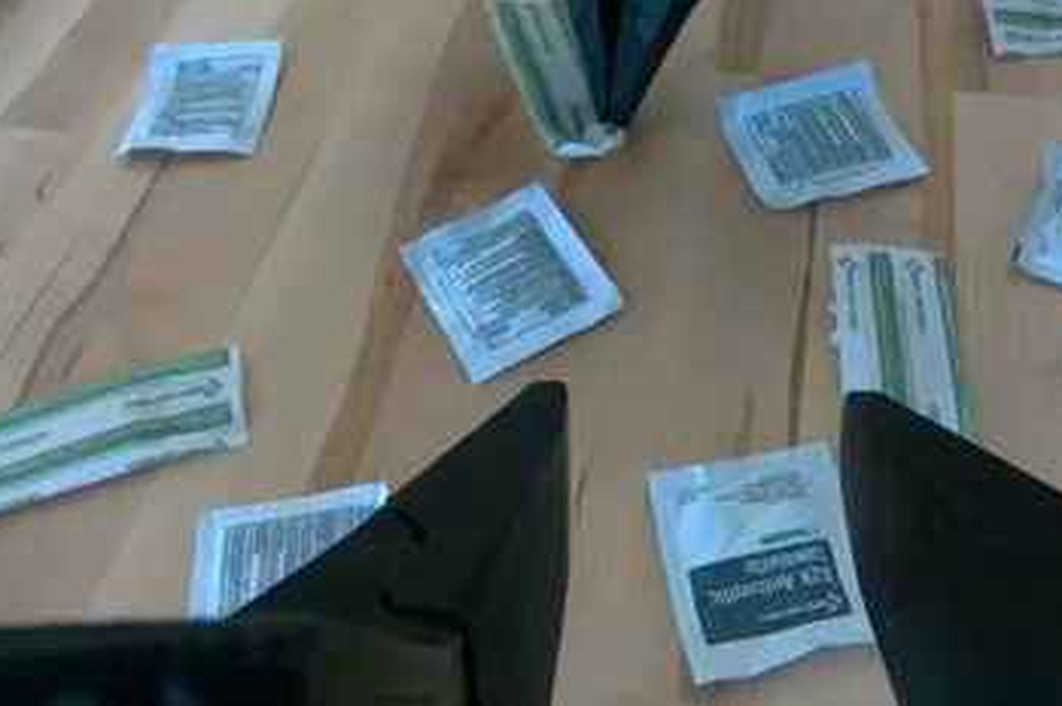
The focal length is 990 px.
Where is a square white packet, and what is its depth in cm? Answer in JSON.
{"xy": [750, 518], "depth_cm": 25.7}
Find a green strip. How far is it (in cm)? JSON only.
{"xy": [208, 360], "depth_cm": 29.7}
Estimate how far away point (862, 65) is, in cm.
35.8
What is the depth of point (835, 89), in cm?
35.1
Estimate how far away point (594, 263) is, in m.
0.310
